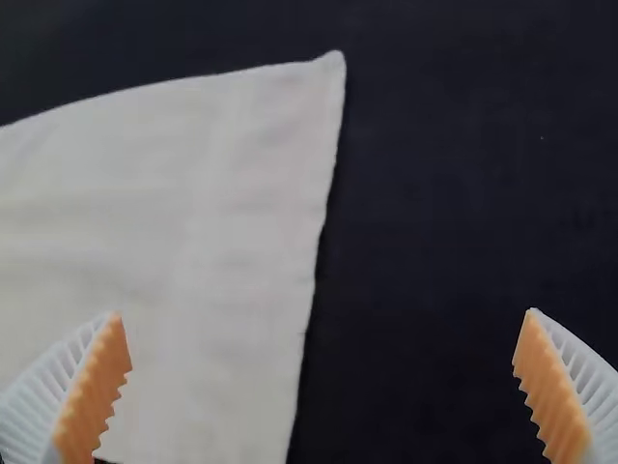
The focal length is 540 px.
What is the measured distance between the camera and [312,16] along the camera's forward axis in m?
0.39

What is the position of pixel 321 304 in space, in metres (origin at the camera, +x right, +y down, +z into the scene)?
(0.002, 0.030, 0.263)

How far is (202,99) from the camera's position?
36.8 cm

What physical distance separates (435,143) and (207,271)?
147mm

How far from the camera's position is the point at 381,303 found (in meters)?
0.26

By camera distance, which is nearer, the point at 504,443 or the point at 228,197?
the point at 504,443

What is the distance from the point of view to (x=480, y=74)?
0.31 metres

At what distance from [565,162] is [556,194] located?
0.02 metres

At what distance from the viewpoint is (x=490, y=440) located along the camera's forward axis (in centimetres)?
20.6

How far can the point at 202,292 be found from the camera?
283mm

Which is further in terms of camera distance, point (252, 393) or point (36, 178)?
point (36, 178)

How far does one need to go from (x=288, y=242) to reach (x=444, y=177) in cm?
9.1

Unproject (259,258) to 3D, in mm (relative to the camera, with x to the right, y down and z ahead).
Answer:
(-30, 8, 283)

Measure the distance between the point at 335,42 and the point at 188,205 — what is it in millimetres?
160

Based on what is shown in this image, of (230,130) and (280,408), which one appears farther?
(230,130)

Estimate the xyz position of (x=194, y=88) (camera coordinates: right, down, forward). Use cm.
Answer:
(-9.2, -11.7, 37.8)

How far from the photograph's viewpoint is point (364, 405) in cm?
23.1

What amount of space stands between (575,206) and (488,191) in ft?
0.16

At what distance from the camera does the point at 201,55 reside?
40.0 cm

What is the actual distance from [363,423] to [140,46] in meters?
0.39

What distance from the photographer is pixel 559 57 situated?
0.30 metres
